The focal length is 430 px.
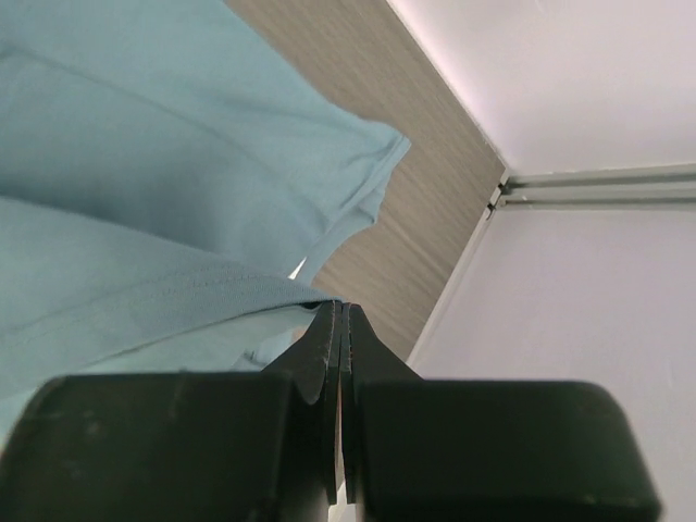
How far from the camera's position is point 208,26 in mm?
278

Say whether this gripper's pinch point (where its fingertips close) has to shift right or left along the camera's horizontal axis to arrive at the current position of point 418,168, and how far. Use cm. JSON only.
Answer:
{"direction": "right", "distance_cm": 6.7}

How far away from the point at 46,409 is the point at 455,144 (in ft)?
1.41

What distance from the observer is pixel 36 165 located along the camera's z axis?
0.23 metres

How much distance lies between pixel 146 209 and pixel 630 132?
1.317ft

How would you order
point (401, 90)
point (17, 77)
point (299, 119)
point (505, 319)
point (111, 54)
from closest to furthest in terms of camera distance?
point (17, 77), point (111, 54), point (299, 119), point (401, 90), point (505, 319)

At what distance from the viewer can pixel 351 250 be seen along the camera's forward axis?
0.36 metres

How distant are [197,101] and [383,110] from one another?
0.522 ft

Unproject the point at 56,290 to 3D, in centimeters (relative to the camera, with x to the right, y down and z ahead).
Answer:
(-13.6, 1.4, 19.5)

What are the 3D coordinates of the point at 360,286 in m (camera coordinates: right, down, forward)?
(0.009, 0.023, 0.373)

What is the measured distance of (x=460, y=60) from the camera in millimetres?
399

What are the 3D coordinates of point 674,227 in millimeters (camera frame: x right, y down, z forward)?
(286, -29, 370)

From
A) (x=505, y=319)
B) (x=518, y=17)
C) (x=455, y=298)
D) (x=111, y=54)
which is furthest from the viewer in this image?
(x=455, y=298)

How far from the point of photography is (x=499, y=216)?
50.8cm

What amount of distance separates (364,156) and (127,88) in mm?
166

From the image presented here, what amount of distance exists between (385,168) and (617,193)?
244 mm

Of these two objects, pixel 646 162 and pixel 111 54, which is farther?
pixel 646 162

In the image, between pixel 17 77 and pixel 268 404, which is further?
pixel 17 77

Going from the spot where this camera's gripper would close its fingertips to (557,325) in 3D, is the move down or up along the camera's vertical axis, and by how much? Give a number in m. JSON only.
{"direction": "down", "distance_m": 0.043}

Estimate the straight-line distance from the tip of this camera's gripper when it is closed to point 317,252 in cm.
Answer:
19.7

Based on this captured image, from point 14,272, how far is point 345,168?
0.21m

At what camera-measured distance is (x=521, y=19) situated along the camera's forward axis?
0.33 metres

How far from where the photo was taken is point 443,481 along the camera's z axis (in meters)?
0.03

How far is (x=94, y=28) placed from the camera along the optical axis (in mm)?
243

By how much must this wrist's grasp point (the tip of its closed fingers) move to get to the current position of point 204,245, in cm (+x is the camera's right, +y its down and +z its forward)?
(-9.6, -2.8, 14.1)

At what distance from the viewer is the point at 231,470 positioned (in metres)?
0.03

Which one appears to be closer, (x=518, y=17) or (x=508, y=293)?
(x=518, y=17)
